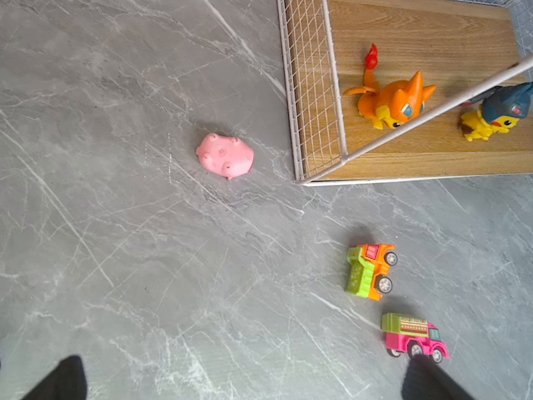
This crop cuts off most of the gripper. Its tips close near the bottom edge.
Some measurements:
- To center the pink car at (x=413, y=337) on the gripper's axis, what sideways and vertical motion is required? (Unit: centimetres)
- You'd move 14.4 cm right and 16.3 cm down.
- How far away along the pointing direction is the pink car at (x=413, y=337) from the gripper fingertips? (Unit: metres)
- Approx. 0.148 m.
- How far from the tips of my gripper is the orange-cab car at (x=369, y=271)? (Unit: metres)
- About 0.232 m.
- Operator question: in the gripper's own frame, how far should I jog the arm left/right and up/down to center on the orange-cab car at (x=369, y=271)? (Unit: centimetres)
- It's 10.7 cm right and 11.6 cm down.
